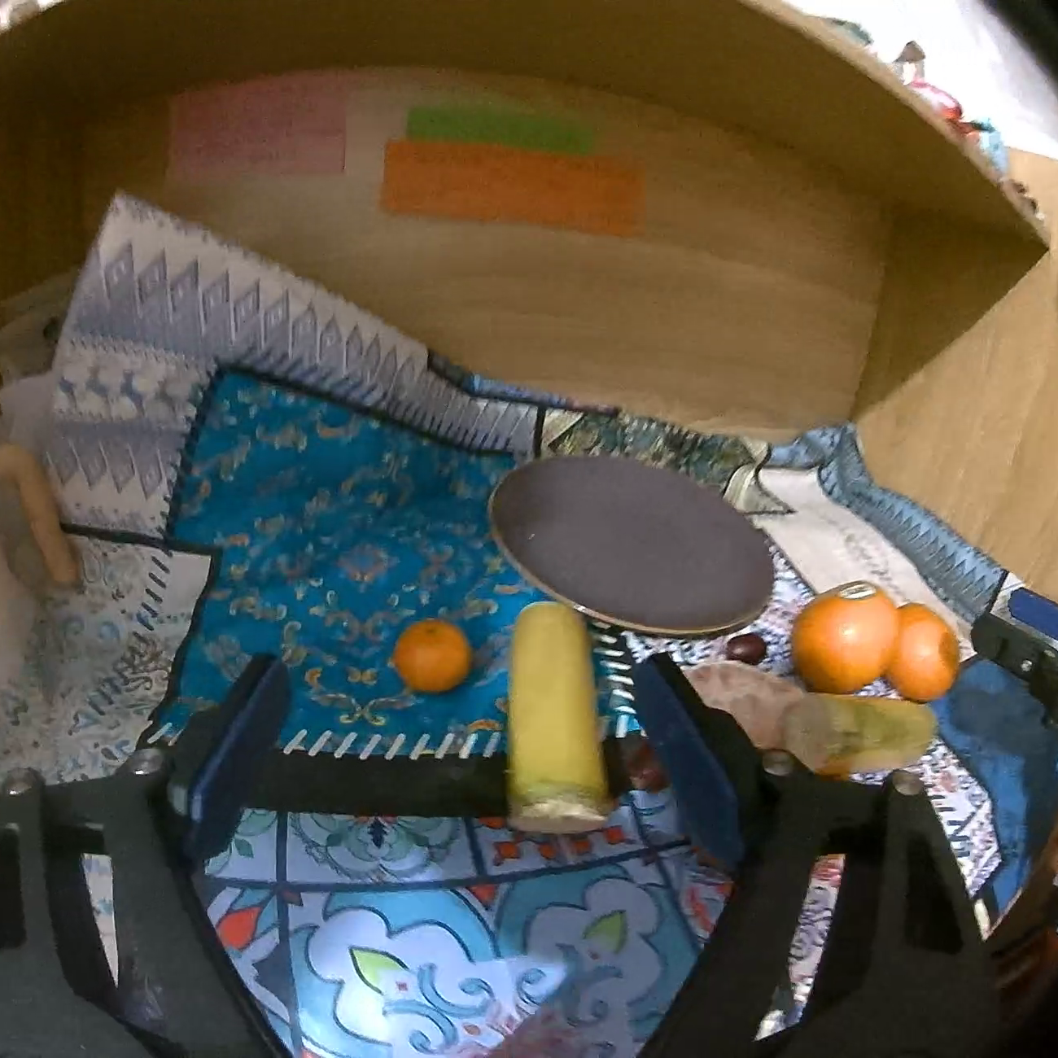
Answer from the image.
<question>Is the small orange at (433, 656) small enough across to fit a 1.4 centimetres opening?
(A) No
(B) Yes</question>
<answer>(A) No</answer>
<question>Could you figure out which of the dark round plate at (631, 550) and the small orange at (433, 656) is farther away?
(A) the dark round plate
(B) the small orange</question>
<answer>(A) the dark round plate</answer>
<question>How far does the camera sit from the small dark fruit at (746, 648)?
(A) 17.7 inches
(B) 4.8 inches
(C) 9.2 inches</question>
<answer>(C) 9.2 inches</answer>
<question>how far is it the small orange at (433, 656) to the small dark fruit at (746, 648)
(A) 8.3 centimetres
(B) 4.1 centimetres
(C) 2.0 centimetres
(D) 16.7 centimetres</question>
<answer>(D) 16.7 centimetres</answer>
